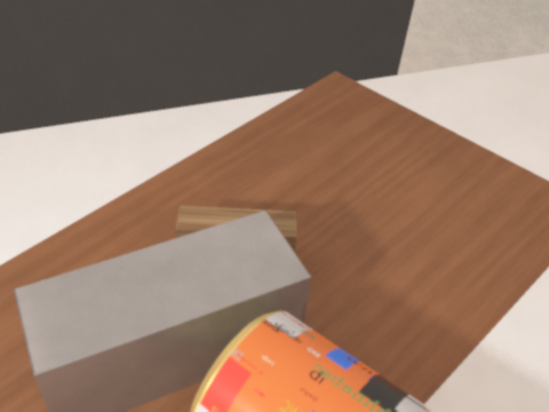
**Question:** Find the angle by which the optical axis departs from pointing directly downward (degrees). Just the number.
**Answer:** 45

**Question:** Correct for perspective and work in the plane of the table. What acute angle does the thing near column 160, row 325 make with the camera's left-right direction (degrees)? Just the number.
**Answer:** 27

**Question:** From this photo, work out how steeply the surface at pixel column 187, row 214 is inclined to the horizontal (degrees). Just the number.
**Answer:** 0

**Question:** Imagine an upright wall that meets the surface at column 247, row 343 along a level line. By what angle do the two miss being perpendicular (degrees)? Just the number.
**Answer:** 4

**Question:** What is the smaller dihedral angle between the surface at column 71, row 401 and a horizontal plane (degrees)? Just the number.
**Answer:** 90

